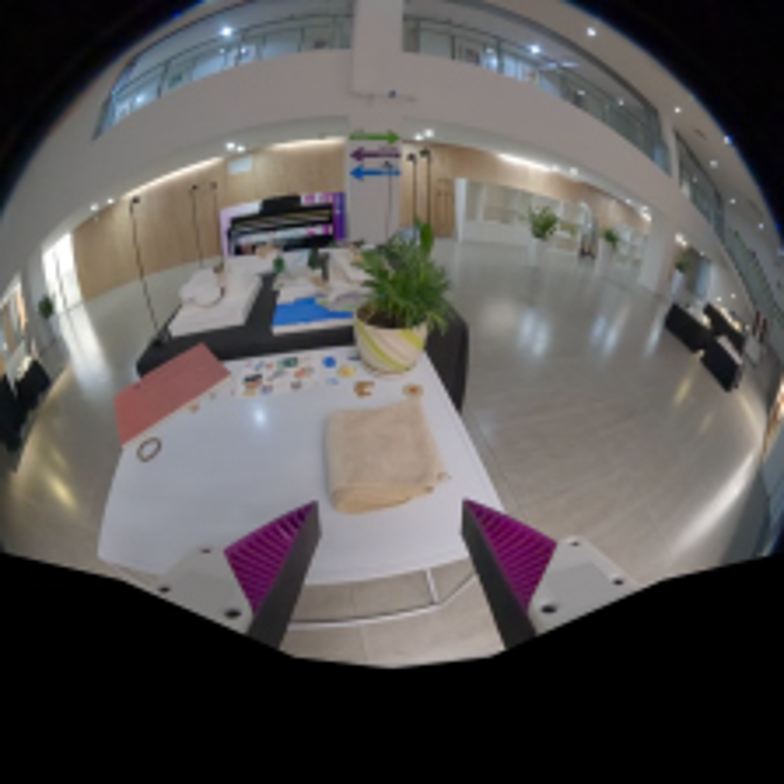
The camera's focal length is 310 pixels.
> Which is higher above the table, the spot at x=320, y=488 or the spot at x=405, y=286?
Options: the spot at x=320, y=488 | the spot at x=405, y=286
the spot at x=405, y=286
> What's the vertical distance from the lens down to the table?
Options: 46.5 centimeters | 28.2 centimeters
46.5 centimeters
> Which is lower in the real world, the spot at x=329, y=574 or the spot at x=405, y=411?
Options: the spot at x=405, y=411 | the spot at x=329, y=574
the spot at x=329, y=574
